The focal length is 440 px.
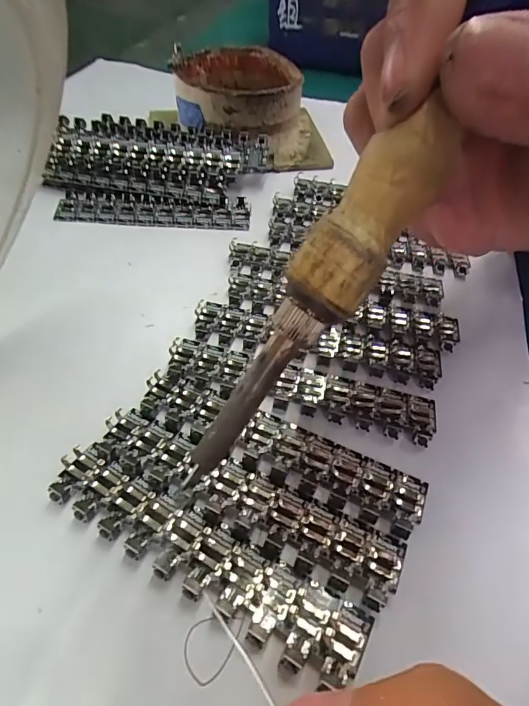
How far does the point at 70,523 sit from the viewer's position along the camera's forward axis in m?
0.144

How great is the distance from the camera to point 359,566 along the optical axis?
0.447ft

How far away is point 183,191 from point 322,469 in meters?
0.181

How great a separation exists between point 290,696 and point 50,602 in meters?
0.074

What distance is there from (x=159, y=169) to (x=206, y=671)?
0.241 m

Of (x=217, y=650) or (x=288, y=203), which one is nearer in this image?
(x=217, y=650)

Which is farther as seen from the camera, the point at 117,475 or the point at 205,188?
the point at 205,188

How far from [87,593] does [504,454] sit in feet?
0.510

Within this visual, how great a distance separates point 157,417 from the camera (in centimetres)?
17.1

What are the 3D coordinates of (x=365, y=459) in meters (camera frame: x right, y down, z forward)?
(0.037, 0.040, 0.163)

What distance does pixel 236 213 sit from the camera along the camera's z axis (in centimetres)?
25.6

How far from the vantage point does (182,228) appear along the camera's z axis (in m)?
0.251

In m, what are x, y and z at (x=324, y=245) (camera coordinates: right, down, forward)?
(0.014, -0.025, 0.103)

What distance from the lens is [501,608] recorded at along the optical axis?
13.4 centimetres

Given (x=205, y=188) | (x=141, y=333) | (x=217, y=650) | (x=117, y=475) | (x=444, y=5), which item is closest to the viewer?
(x=444, y=5)

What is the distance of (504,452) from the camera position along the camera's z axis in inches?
6.73

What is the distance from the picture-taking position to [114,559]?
0.138 meters

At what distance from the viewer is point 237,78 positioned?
32.8cm

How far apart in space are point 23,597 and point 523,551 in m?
0.157

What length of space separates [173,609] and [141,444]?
0.181 feet

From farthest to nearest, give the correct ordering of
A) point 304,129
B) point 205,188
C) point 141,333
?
1. point 304,129
2. point 205,188
3. point 141,333

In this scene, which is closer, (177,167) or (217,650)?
(217,650)

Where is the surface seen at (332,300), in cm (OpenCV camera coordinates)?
(1.6, -1.2, 10.4)
